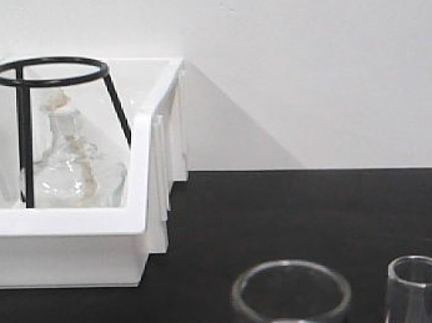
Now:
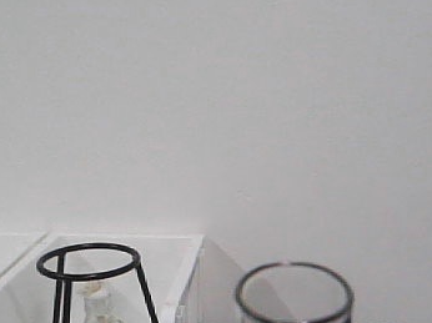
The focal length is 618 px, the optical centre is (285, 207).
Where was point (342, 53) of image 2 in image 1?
out of view
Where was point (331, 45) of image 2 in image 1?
out of view
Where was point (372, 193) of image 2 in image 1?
[374, 3]
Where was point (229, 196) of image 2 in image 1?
[210, 9]
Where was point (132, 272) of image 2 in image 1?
[100, 82]
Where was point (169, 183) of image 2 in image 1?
out of view
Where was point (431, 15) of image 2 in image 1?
out of view
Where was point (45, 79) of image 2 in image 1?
out of view
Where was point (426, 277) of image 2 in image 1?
out of view
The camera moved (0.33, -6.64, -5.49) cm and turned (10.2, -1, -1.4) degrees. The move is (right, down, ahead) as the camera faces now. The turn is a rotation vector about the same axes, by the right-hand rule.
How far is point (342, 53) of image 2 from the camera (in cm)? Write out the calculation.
Match in image 1: out of view, so can't triangulate
Depth by eye ≈ 59.6 cm
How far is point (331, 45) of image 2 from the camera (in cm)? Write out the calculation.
Match in image 1: out of view, so can't triangulate
Depth by eye ≈ 59.4 cm
